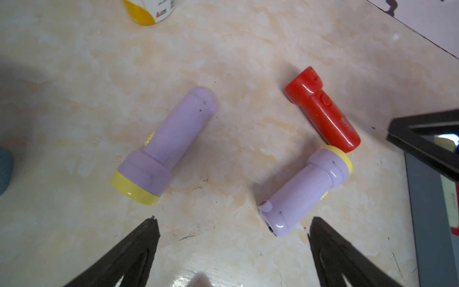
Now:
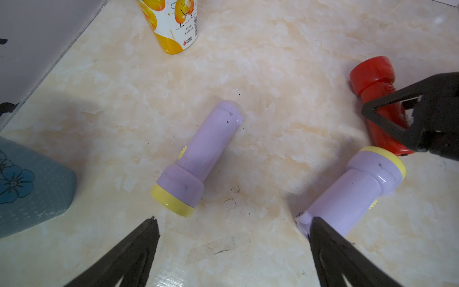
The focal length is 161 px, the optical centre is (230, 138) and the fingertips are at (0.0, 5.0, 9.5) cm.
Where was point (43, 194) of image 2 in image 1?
out of view
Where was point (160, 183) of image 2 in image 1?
[122, 171]
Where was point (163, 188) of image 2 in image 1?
[126, 176]
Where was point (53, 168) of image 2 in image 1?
out of view
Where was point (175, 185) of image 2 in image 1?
[139, 174]
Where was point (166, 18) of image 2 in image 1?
out of view
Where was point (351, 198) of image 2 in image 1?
[308, 190]
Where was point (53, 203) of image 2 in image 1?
out of view
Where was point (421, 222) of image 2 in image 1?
[358, 209]
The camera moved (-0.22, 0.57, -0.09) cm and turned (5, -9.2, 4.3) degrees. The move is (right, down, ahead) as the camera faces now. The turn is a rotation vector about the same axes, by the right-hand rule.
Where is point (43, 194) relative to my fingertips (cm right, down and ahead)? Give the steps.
Same point in image 1: out of view, so can't triangulate
Depth by eye ≈ 13.6 cm
Right of the camera ≈ -15.9 cm
Down from the camera ≈ 4.5 cm
Offset = (right, down, depth) − fingertips = (-15.9, 4.5, 13.6) − (0.0, 5.0, 9.5) = (-15.9, -0.5, 4.1) cm
Between the fingers? no
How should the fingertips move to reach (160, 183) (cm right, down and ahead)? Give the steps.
Same point in image 1: (122, 171)
Lens distortion: small
With the camera's turn undone = (122, 171) rotated by (-5, 9.2, -4.3) degrees = (157, 189)
Parallax in y = 189 − 183 = 6 px, too small to triangulate
Depth by eye ≈ 14.5 cm
Right of the camera ≈ -6.3 cm
Down from the camera ≈ 3.8 cm
Offset = (right, down, depth) − fingertips = (-6.3, 3.8, 14.5) − (0.0, 5.0, 9.5) = (-6.3, -1.2, 5.0) cm
Between the fingers? no
